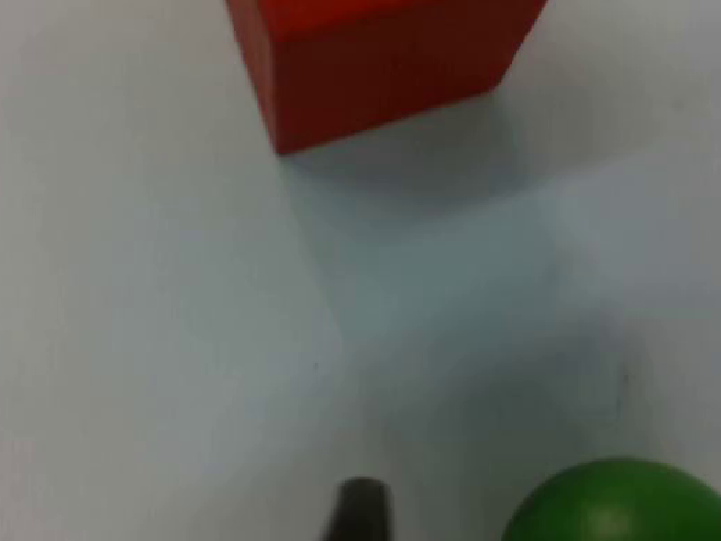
Depth of the red cube at pixel (377, 29) from the viewer?
A. 0.057 metres
B. 0.124 metres
Answer:
B
Depth of the surface at (602, 470) from the viewer?
A. 0.124 metres
B. 0.066 metres
C. 0.232 metres
Answer:
A
Depth of the surface at (133, 382) from the viewer?
A. 0.025 metres
B. 0.147 metres
C. 0.081 metres
D. 0.045 metres
Answer:
B
Depth of the surface at (448, 212) from the viewer?
A. 0.084 metres
B. 0.158 metres
C. 0.297 metres
Answer:
B
Depth of the surface at (176, 190) from the viewer?
A. 0.154 metres
B. 0.333 metres
Answer:
A
Depth of the surface at (119, 142) from the viewer?
A. 0.154 metres
B. 0.316 metres
C. 0.647 metres
Answer:
A
Say the depth of the surface at (83, 149).
A. 0.376 metres
B. 0.154 metres
C. 0.240 metres
Answer:
B
What's the depth to the surface at (602, 432)?
A. 0.153 metres
B. 0.234 metres
C. 0.100 metres
Answer:
A
